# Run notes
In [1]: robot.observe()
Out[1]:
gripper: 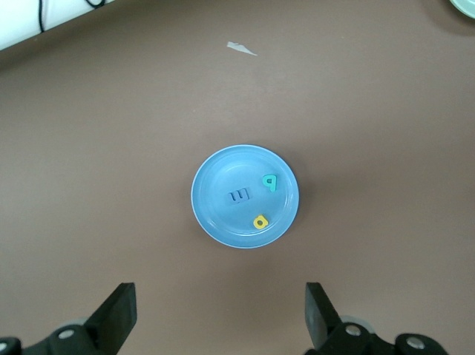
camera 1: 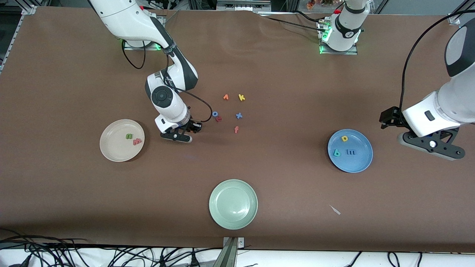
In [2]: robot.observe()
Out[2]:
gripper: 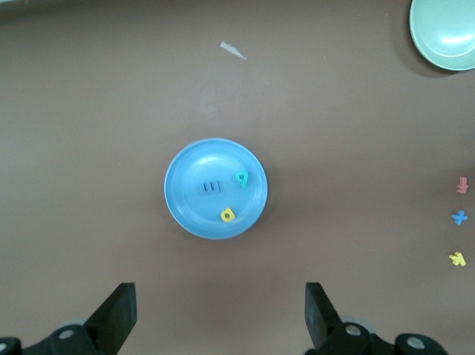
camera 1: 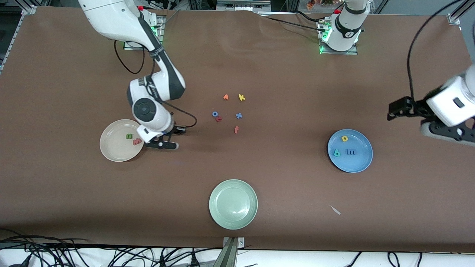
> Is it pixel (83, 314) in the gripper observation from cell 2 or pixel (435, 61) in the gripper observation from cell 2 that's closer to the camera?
pixel (435, 61) in the gripper observation from cell 2
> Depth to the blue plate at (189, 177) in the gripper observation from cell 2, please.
~56.6 cm
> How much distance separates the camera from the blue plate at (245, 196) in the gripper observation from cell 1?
~54.3 cm
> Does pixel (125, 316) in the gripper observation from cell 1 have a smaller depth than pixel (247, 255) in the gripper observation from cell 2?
yes
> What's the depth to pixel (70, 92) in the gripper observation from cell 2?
~53.9 cm
